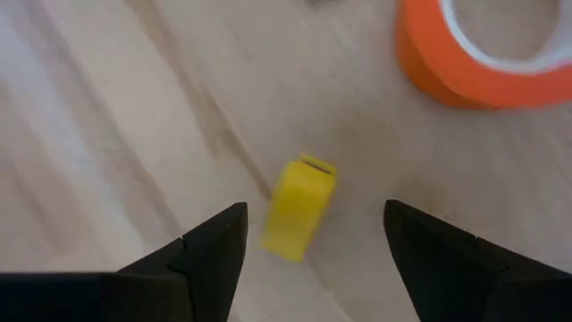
### Would pulling the orange tape to the right bring it closer to the centre of the photo?
no

### Which way, rightward or leftward in the camera's view, must the orange tape be slid to knock into the yellow block at (307,183)?
leftward

### If this photo were flipped upside down, would the yellow block at (307,183) appear above the orange tape?
yes

